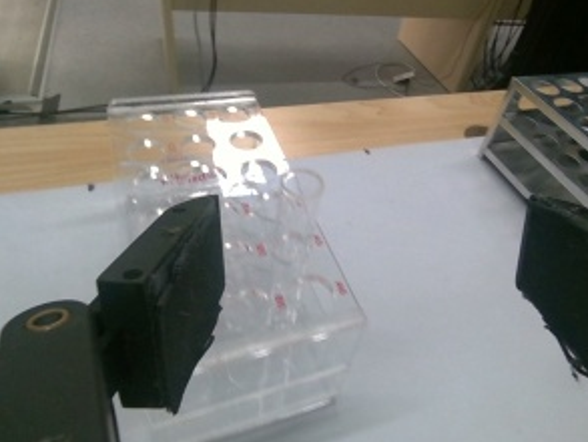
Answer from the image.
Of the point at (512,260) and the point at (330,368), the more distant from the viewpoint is the point at (512,260).
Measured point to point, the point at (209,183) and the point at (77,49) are 1.900 meters apart.
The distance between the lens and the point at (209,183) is 0.199 meters.
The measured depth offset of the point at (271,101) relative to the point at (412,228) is 1.365 meters.
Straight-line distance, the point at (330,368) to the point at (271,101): 1.564 meters.
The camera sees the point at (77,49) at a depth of 1.780 meters.
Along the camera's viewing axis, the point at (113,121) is 0.222 meters out.
